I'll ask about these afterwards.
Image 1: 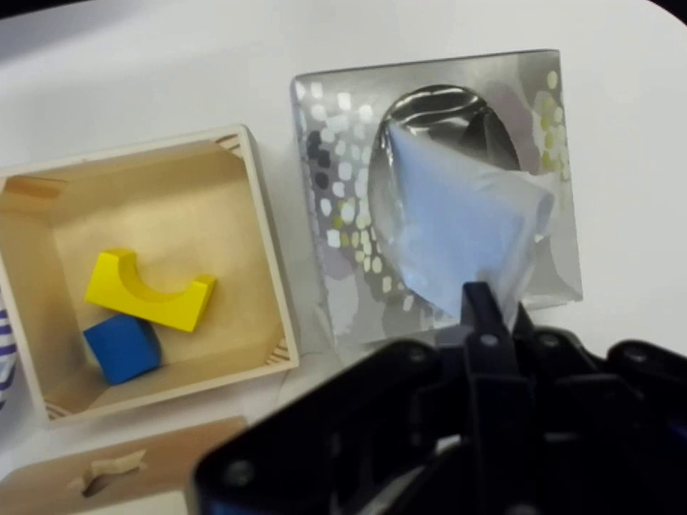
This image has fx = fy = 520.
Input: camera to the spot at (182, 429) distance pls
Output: Around 34.3 centimeters.
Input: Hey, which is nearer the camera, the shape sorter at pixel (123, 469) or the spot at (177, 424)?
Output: The shape sorter at pixel (123, 469).
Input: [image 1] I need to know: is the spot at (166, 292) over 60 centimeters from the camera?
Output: No.
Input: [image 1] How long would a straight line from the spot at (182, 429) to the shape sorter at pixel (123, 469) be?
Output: Around 5.9 centimeters.
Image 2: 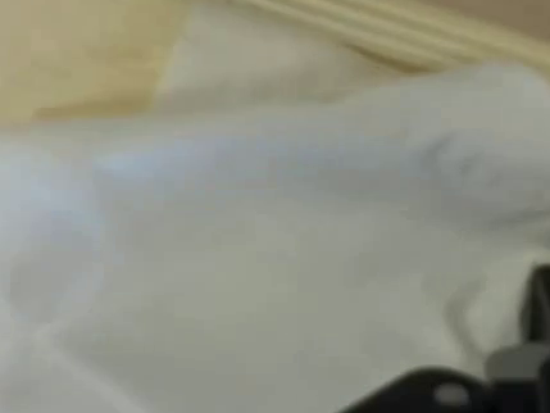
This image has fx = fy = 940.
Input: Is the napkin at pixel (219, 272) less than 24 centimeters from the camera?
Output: Yes.
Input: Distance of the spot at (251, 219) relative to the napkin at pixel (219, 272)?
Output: Around 1.1 centimeters.
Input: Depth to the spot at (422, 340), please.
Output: Around 16.1 centimeters.
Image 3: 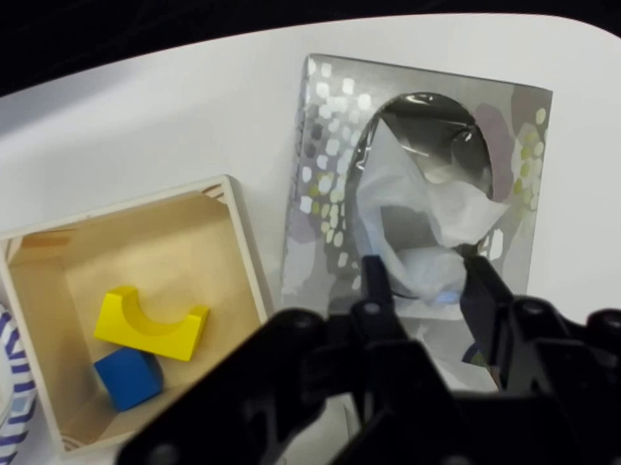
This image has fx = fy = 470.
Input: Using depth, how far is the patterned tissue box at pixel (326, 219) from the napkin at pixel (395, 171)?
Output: Around 3.7 centimeters.
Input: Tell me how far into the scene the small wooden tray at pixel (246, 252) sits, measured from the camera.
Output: Around 27.7 centimeters.
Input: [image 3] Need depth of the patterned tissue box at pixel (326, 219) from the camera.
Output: Around 20.4 centimeters.
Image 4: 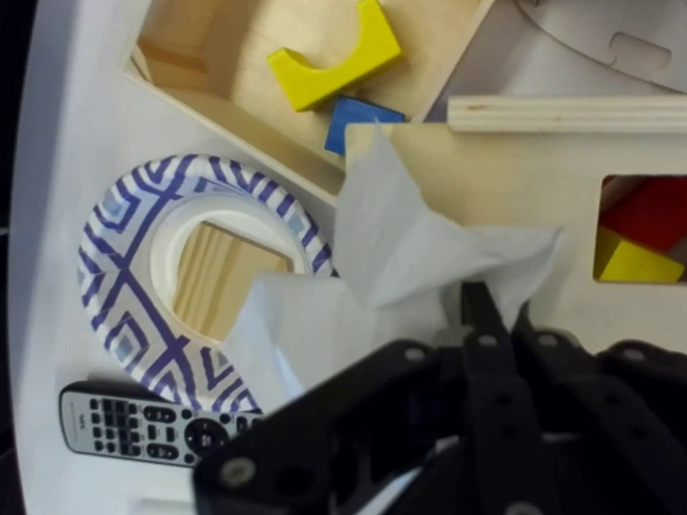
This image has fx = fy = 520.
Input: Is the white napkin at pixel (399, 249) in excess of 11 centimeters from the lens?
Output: Yes.
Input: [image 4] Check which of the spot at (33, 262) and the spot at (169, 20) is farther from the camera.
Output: The spot at (33, 262).
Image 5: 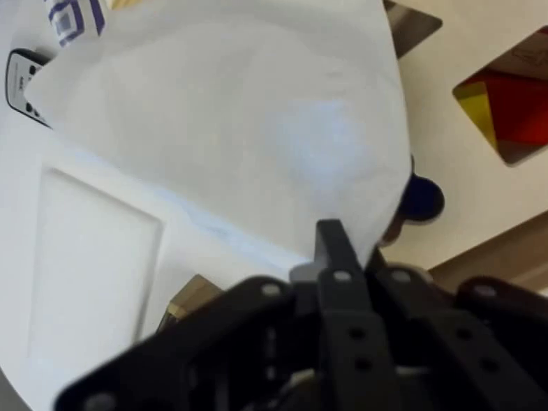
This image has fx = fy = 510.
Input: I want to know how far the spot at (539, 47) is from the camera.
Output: Around 16.8 centimeters.
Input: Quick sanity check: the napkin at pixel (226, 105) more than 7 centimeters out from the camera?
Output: Yes.
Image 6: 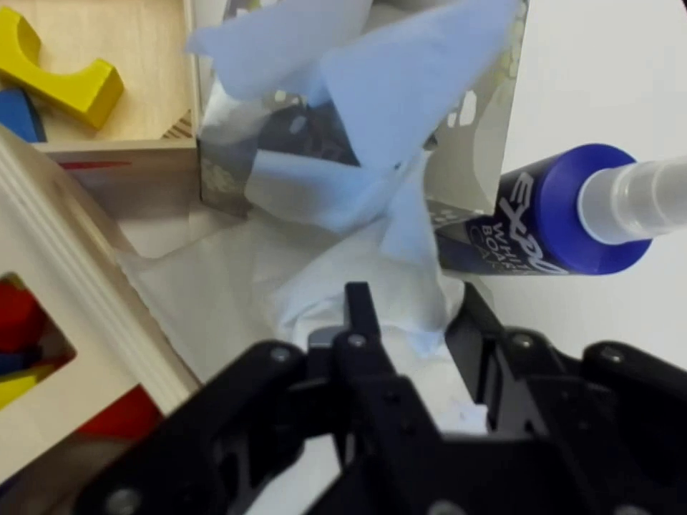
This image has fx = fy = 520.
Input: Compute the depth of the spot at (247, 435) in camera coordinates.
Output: Around 10.1 centimeters.
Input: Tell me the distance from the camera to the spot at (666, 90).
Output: Around 39.1 centimeters.
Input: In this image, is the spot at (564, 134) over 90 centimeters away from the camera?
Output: No.
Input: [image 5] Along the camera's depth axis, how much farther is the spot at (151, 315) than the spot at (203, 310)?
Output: Around 34.3 centimeters.
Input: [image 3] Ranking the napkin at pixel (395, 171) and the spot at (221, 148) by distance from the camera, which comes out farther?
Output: The spot at (221, 148).
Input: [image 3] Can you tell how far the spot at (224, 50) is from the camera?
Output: Around 33.2 centimeters.
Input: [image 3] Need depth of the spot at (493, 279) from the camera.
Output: Around 14.5 centimeters.
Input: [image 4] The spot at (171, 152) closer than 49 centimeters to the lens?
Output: Yes.
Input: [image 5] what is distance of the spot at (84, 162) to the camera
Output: Around 41.5 centimeters.
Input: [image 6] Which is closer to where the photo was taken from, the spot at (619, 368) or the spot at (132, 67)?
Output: The spot at (619, 368).
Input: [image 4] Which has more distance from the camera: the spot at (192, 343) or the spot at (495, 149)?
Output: The spot at (192, 343).
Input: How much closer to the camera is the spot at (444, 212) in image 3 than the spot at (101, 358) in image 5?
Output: 31.9 centimeters.
